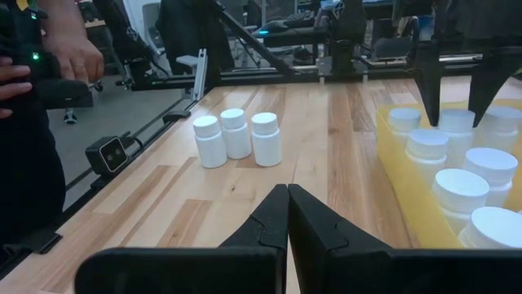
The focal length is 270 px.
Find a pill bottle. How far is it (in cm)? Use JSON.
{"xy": [209, 137], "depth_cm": 37.5}
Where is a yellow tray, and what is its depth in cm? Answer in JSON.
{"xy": [418, 201], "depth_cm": 23.7}
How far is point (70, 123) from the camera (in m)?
2.868
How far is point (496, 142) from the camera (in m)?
0.307
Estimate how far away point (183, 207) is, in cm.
32.9
